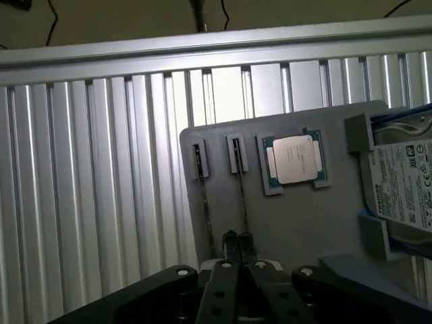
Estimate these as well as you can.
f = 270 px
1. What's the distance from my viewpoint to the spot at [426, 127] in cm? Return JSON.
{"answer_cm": 17}
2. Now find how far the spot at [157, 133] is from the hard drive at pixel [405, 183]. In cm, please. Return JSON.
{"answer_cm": 22}
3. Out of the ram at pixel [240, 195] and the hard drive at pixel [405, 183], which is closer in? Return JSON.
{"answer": "hard drive"}
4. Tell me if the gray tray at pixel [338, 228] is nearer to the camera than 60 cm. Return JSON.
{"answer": true}
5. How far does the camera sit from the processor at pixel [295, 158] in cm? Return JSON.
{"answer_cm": 24}
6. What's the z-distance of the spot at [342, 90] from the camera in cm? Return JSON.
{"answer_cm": 27}
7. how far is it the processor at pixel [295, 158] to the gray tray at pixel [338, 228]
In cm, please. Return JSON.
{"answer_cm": 8}
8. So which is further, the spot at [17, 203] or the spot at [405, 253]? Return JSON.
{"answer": "spot at [17, 203]"}
